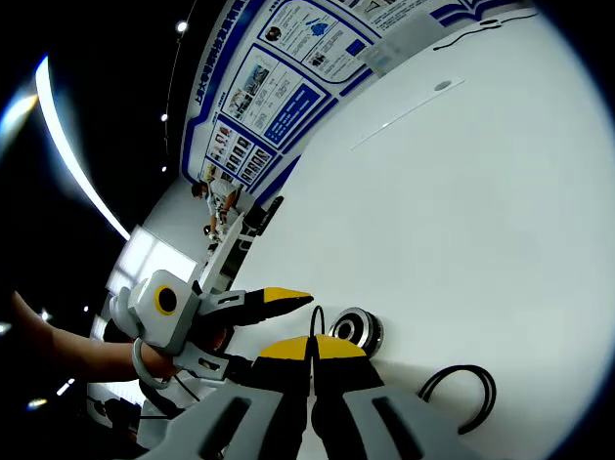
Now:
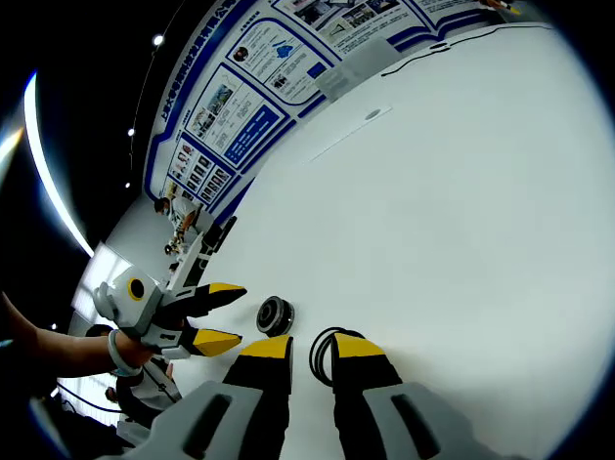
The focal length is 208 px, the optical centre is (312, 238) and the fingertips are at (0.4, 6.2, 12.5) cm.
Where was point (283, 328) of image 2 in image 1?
[371, 349]
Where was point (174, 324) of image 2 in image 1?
[215, 336]
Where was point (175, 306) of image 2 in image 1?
[218, 314]
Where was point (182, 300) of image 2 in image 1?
[227, 308]
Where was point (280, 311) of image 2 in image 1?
[368, 329]
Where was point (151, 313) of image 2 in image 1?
[185, 328]
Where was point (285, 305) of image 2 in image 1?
[373, 321]
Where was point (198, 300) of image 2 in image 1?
[249, 307]
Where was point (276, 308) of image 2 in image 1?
[362, 325]
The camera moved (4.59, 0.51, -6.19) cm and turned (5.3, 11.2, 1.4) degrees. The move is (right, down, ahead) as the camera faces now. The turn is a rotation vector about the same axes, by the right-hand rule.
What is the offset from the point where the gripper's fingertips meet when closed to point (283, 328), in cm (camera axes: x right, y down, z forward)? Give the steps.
Match in image 1: (371, 349)
Lens distortion: too large to triangulate
Estimated depth: about 18.7 cm
Right of the camera: about -2.8 cm
Down from the camera: about 8.8 cm
From the fingertips = (right, down, depth) - fingertips = (-2.8, 8.8, 18.7) - (0.4, 6.2, 12.5) = (-3.2, 2.6, 6.2) cm
Is that point where the fingertips would close? no
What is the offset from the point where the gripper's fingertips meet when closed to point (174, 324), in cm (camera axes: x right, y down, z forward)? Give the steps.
Match in image 1: (215, 336)
Lens distortion: too large to triangulate
Estimated depth: about 21.5 cm
Right of the camera: about -18.4 cm
Down from the camera: about 11.6 cm
From the fingertips = (right, down, depth) - fingertips = (-18.4, 11.6, 21.5) - (0.4, 6.2, 12.5) = (-18.8, 5.4, 9.0) cm
Is that point where the fingertips would close? no
